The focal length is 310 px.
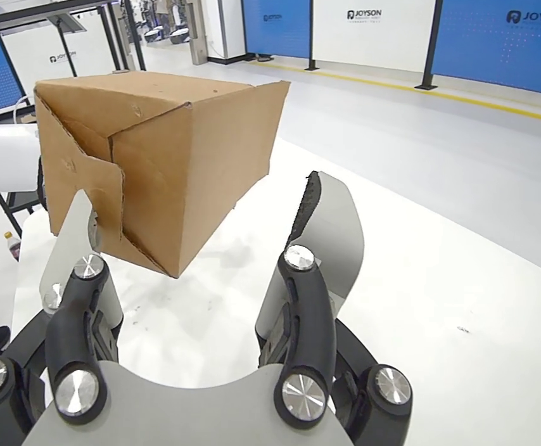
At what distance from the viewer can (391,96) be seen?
7.902 ft

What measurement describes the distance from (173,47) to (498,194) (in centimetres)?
403.8

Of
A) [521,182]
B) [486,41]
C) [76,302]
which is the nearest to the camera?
[76,302]

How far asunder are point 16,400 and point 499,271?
0.470 m

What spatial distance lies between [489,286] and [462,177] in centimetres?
136.8

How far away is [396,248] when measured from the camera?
0.443 metres

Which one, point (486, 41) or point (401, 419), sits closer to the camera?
point (401, 419)

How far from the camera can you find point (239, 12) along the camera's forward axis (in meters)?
2.967

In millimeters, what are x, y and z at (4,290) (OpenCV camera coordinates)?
(-1053, 284, 1064)

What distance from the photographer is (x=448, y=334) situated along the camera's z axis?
0.349 metres

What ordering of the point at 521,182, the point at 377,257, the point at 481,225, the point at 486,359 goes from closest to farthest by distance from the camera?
the point at 486,359, the point at 377,257, the point at 481,225, the point at 521,182

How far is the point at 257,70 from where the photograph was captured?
317.0 centimetres

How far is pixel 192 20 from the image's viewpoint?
305.3 centimetres

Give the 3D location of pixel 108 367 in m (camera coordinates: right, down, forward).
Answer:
(-0.035, 0.031, 0.064)

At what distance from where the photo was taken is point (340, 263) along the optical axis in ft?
0.308

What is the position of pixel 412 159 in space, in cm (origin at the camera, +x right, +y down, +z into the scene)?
(73.8, -34.4, 171.5)

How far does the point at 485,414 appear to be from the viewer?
291mm

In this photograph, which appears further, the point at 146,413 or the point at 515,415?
the point at 515,415

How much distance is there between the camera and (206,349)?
34.1 centimetres

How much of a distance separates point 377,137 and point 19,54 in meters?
3.050

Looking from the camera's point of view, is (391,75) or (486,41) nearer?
(486,41)

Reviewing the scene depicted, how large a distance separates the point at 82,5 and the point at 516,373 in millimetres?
1346

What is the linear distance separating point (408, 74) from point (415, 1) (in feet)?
1.864
